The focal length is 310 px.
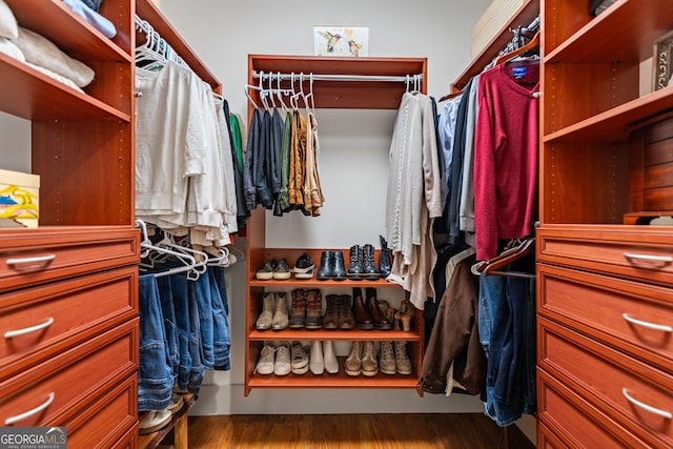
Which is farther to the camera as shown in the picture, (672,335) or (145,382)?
(145,382)

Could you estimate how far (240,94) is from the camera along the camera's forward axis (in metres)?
1.84

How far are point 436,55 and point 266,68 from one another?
1.03 m

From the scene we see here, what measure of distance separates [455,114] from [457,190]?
38 centimetres

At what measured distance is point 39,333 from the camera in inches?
25.7

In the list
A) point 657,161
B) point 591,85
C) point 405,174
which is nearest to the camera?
point 657,161

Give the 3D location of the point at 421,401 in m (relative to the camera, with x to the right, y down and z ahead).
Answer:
(0.50, 1.04, 1.83)

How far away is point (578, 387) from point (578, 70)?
920mm

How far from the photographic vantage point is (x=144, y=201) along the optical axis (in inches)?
43.3

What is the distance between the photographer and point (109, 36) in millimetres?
918

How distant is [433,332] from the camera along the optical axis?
1.28m

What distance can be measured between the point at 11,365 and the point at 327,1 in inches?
83.4

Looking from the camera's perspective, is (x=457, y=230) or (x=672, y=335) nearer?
(x=672, y=335)

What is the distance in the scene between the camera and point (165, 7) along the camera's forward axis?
1.83 meters

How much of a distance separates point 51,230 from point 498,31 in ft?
5.74

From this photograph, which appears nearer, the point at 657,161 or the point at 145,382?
the point at 657,161

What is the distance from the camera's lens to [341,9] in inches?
73.0

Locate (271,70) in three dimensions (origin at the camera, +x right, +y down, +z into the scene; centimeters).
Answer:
(-34, -81, 163)

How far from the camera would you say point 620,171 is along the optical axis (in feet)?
3.27

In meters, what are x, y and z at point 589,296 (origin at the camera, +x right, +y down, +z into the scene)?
(0.63, 0.18, 0.77)

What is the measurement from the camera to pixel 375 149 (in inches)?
73.9

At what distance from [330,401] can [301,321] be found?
0.58 meters

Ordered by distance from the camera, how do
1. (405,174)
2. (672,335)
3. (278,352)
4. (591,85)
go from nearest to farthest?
1. (672,335)
2. (591,85)
3. (405,174)
4. (278,352)
